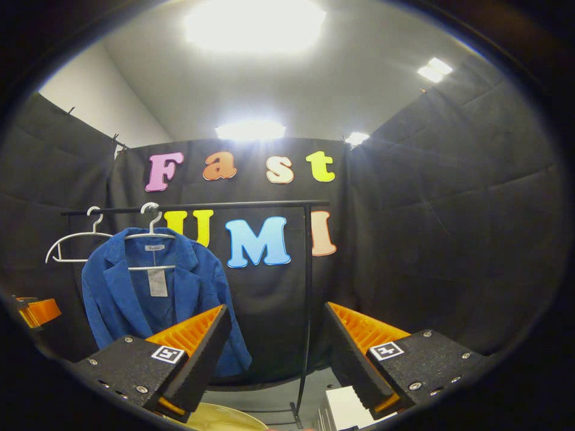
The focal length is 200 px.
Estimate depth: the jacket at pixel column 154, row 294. 16.0 in.
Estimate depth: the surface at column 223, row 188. 48.9 in.
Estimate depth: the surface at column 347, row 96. 88.9 in.
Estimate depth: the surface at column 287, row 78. 73.6 in.
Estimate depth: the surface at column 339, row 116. 111.9 in.
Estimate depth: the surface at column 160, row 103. 72.4 in.
